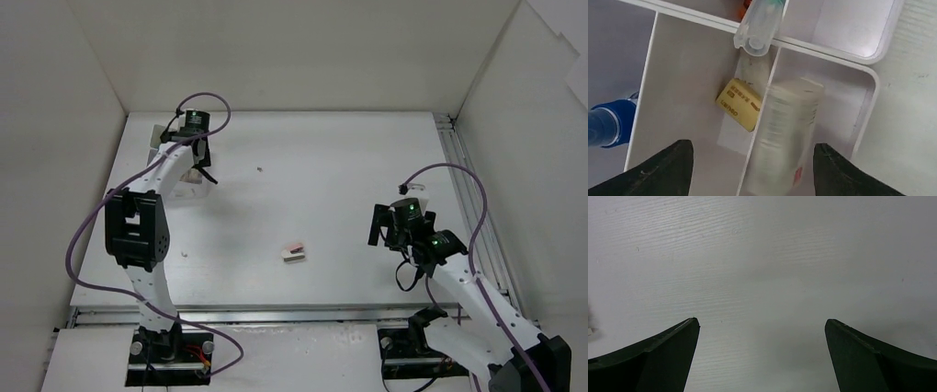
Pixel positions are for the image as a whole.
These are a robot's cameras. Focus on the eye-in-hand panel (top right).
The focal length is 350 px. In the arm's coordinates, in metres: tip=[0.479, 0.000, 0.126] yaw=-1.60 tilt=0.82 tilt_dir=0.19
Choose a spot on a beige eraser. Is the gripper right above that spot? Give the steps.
Beige eraser: at (736, 104)
Where the gripper would land: (762, 139)
Gap right in the picture ~ -0.033 m
Gap up in the picture ~ 0.012 m
Picture right, in the arm's axes = (cos(yaw), sin(yaw)) = (cos(-1.60), sin(-1.60)) = (-0.029, -1.000)
Picture up, in the arm's axes = (-sin(yaw), cos(yaw)) = (1.000, -0.029)
Move = gap right * picture right + gap up * picture up = -0.033 * (-0.029, -1.000) + 0.012 * (1.000, -0.029) = (0.013, 0.033) m
Goal = tip + move = (0.479, 0.000) + (0.013, 0.033) = (0.492, 0.033) m
Distance to move = sqrt(0.013**2 + 0.033**2) = 0.035 m
Lined up (within 0.02 m)? 0.035 >= 0.02, so no
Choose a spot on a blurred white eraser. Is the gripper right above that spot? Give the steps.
Blurred white eraser: at (785, 140)
Where the gripper would land: (762, 139)
Gap right in the picture ~ 0.011 m
Gap up in the picture ~ 0.000 m
Picture right, in the arm's axes = (cos(yaw), sin(yaw)) = (cos(-1.60), sin(-1.60)) = (-0.029, -1.000)
Picture up, in the arm's axes = (-sin(yaw), cos(yaw)) = (1.000, -0.029)
Move = gap right * picture right + gap up * picture up = 0.011 * (-0.029, -1.000) + 0.000 * (1.000, -0.029) = (0.000, -0.011) m
Goal = tip + move = (0.479, 0.000) + (0.000, -0.011) = (0.479, -0.011) m
Distance to move = sqrt(0.000**2 + (-0.011)**2) = 0.011 m
Lined up (within 0.02 m)? 0.011 < 0.02, so yes
